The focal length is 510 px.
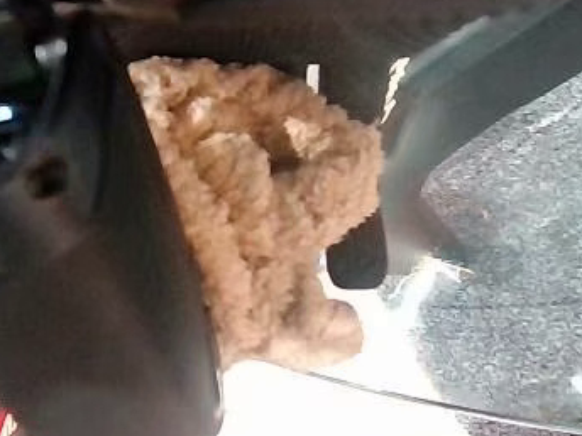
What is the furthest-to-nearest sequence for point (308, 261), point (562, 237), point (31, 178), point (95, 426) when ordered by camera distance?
point (562, 237)
point (308, 261)
point (95, 426)
point (31, 178)

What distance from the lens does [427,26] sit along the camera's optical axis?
0.06 metres

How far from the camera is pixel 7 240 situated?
0.06m

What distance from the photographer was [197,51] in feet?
0.28

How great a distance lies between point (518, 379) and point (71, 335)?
2.131 ft

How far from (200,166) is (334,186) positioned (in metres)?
0.03

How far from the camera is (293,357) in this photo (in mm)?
114

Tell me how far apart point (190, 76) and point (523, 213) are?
62.2 centimetres

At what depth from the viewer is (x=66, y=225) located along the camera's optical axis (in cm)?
6.1

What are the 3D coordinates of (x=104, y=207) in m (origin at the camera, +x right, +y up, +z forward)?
(-0.025, 0.001, 0.065)

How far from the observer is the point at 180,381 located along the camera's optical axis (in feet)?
0.29

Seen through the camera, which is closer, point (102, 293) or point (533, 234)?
point (102, 293)

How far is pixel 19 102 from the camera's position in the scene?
0.191 feet

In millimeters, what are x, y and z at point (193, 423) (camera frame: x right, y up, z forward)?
(-19, -39, 97)

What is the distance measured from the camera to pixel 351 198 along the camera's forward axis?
0.349ft

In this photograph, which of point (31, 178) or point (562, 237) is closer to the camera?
point (31, 178)

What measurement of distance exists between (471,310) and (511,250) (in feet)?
0.29

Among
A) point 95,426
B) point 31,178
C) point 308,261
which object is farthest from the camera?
point 308,261

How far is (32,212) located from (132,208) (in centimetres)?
1.5

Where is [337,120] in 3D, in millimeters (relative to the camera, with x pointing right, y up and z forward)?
(9, 19, 101)

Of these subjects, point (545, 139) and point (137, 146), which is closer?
point (137, 146)

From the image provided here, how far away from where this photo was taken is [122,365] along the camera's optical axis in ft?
0.26
